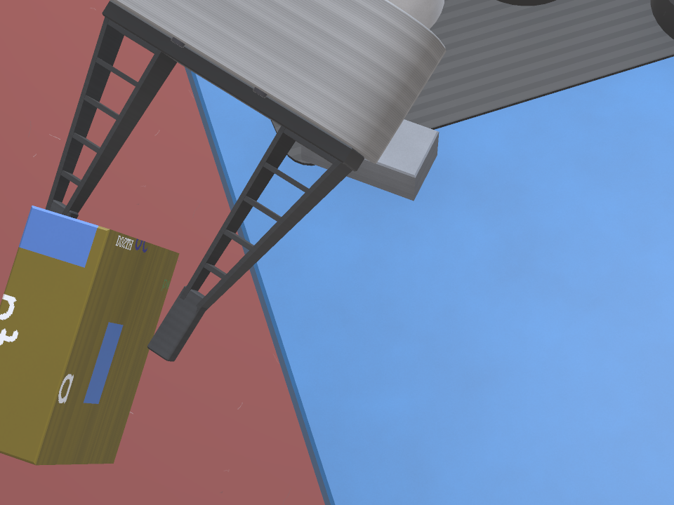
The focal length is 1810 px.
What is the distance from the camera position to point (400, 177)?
1.030 metres

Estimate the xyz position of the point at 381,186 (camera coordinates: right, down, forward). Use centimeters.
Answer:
(2.6, -3.8, 104.7)

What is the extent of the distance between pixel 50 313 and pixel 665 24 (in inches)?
24.09

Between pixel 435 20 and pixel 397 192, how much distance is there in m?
0.132

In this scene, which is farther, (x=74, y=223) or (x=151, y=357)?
(x=151, y=357)

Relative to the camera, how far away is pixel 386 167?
3.376 feet

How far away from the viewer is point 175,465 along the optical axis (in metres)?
1.617

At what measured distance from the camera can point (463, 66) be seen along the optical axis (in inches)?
43.24

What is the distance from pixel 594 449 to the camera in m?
0.963

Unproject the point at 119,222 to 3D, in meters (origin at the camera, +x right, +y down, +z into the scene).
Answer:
(-0.211, -0.029, 1.756)

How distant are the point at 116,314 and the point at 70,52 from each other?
4.227ft

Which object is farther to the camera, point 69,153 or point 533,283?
point 533,283

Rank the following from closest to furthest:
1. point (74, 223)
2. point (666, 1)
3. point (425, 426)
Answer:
point (74, 223)
point (425, 426)
point (666, 1)

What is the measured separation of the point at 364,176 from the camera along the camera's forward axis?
1046mm

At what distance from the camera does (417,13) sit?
3.573 ft

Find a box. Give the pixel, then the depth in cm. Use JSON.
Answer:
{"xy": [76, 337], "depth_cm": 58.8}

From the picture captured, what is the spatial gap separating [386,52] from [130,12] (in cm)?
9.6

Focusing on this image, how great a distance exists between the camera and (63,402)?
594 mm
